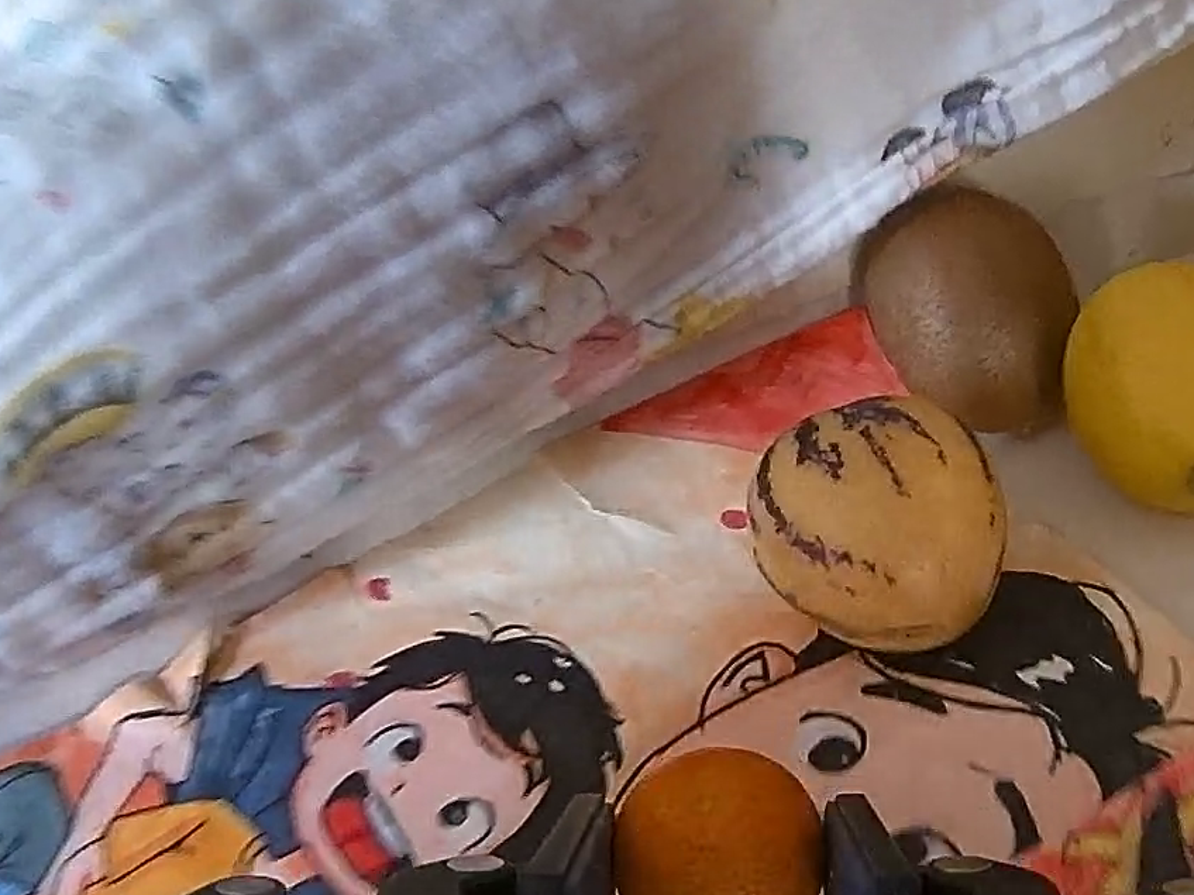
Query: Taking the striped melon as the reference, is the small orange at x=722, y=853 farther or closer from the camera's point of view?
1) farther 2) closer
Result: 2
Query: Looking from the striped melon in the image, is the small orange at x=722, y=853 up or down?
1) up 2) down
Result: 2
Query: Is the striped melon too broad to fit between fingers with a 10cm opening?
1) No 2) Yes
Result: 1
